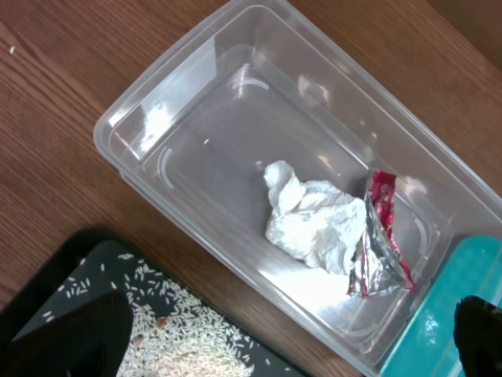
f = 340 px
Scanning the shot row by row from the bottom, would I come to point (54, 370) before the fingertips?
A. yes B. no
A
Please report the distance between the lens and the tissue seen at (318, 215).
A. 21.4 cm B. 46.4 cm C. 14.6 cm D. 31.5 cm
D
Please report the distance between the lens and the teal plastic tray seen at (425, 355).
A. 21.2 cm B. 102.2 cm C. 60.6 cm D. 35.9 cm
D
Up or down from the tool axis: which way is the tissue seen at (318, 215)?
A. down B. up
A
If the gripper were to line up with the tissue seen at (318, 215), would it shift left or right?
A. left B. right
B
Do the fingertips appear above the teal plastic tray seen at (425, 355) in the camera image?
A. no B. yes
B
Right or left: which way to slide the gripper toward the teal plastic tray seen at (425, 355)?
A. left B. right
B
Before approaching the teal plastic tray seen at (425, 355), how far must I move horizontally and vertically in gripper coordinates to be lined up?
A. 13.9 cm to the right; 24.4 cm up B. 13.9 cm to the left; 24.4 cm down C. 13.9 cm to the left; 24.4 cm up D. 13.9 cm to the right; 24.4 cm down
D
